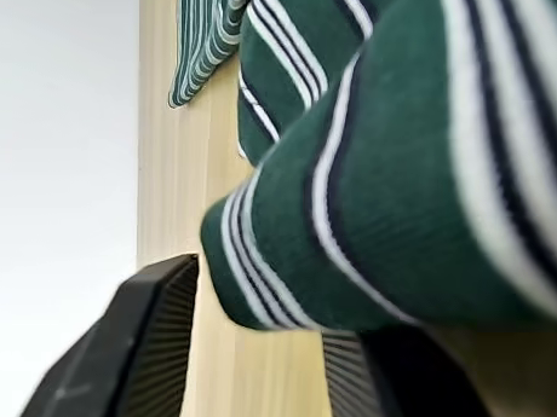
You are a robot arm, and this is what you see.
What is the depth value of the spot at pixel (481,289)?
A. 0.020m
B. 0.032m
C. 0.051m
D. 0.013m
C. 0.051m
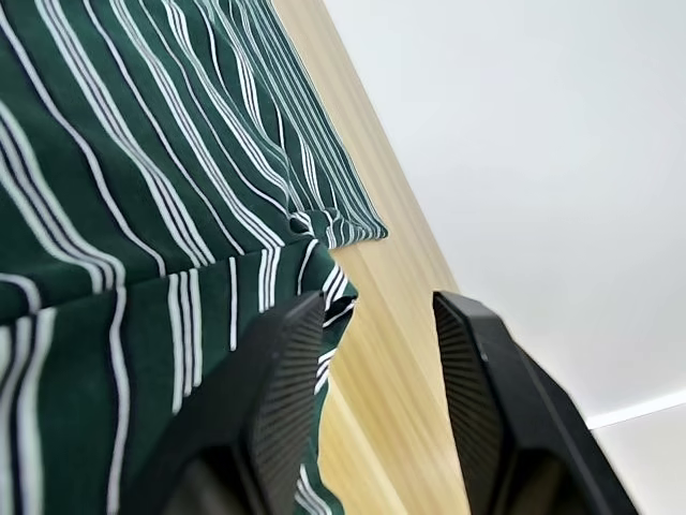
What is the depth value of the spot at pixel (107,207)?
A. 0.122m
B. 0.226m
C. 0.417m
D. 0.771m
A. 0.122m
